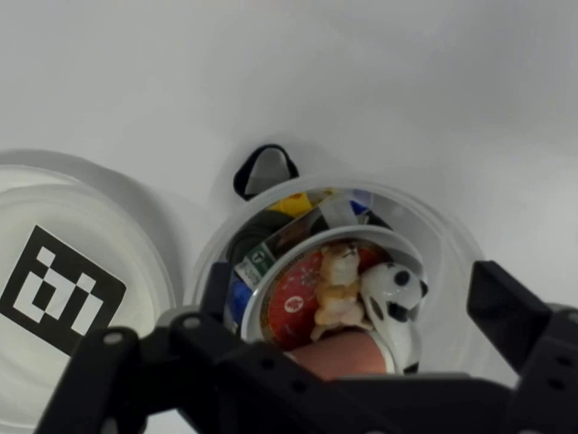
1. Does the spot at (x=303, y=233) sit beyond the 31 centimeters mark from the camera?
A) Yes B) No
B
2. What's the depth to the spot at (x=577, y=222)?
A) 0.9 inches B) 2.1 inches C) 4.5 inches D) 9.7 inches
D
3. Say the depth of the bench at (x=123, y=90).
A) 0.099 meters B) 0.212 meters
B
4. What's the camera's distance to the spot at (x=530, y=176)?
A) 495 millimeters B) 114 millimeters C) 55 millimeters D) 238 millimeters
D
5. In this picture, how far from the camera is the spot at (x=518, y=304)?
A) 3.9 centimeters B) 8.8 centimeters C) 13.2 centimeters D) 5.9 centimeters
C
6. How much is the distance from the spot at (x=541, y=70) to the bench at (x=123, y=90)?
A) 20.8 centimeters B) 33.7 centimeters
A
